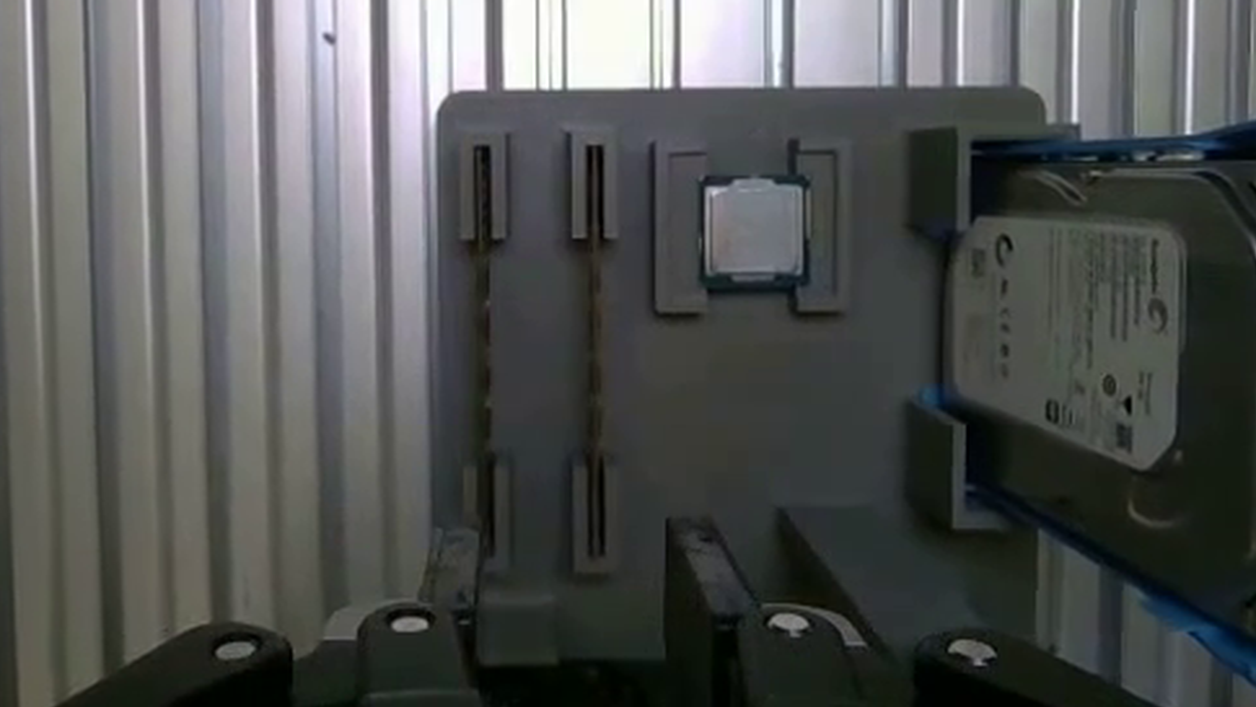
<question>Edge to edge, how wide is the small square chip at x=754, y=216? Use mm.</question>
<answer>35</answer>
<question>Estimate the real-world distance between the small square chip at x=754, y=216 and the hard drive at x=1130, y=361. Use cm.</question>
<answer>11.9</answer>
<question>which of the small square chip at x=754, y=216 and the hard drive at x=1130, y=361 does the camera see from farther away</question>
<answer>small square chip</answer>
